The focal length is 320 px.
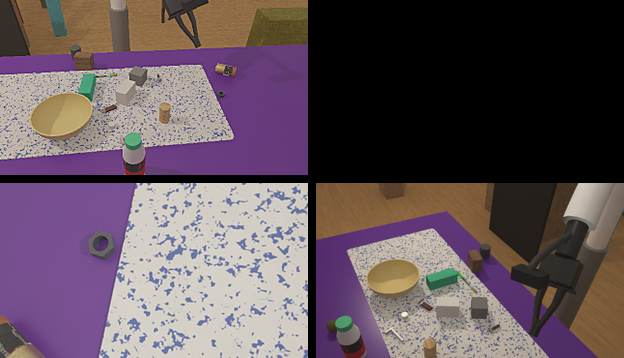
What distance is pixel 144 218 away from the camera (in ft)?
0.845

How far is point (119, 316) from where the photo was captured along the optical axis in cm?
23.9

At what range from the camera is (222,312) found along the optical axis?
23.0 cm

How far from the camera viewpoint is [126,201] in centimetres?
26.6

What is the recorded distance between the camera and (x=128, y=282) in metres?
0.245

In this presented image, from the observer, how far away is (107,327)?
0.238 m

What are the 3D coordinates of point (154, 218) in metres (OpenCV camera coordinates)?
(-0.001, -0.041, 0.256)

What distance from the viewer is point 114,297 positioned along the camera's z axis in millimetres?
244

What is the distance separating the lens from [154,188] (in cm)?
26.3

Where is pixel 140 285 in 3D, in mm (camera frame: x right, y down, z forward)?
(-11, 12, 243)

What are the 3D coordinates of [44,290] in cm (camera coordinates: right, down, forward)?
(-9.1, 1.7, 25.6)

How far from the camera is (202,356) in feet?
0.735
